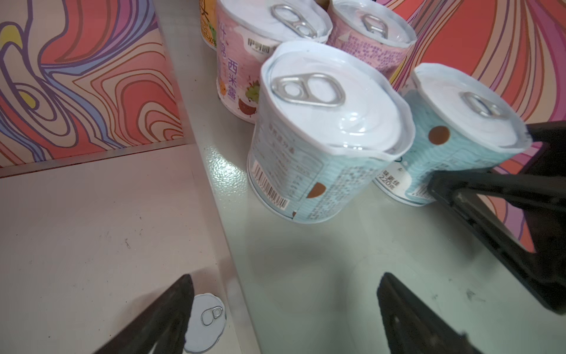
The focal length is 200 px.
tool-frame move to the yellow can ... left: 7 cm, up: 11 cm, forward: 16 cm
